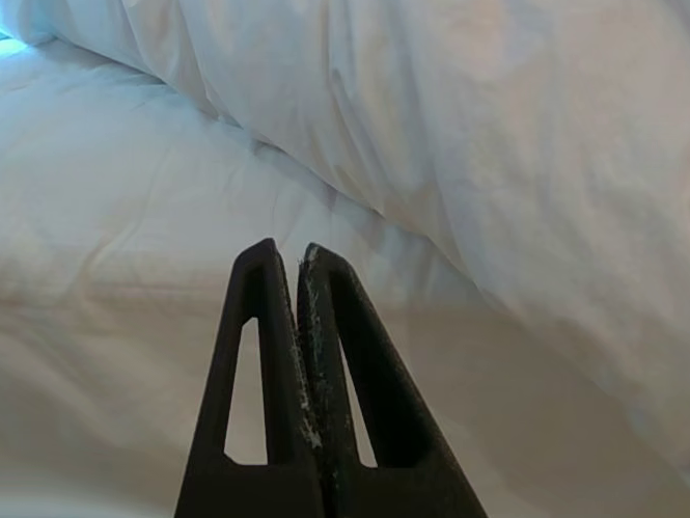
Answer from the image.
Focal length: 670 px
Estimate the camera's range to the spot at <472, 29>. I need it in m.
0.311
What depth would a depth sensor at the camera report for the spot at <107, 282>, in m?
0.361
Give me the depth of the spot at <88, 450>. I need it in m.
0.408
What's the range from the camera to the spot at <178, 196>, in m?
0.382
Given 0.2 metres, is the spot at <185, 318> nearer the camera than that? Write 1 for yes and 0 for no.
0
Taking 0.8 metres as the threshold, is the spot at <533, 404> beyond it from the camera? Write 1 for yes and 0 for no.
0
